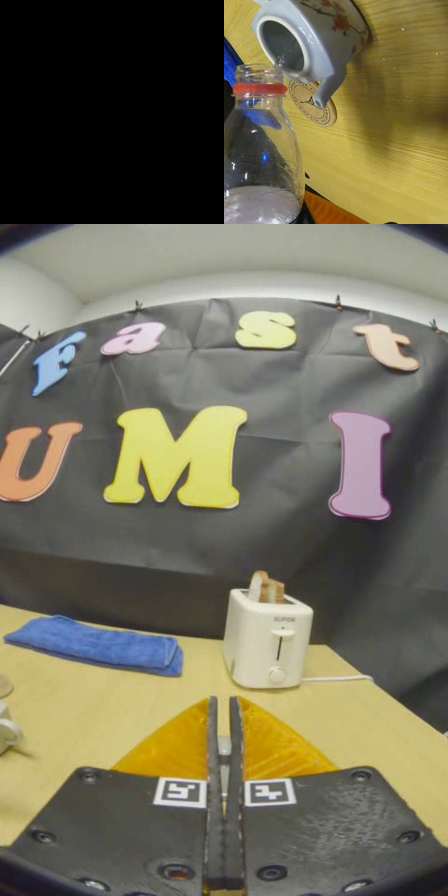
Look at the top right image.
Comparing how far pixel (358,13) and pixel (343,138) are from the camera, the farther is pixel (343,138).
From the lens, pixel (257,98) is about 8.8 centimetres away.
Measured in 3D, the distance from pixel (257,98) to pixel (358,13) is 10.7 centimetres.
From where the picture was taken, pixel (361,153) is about 29.2 centimetres away.
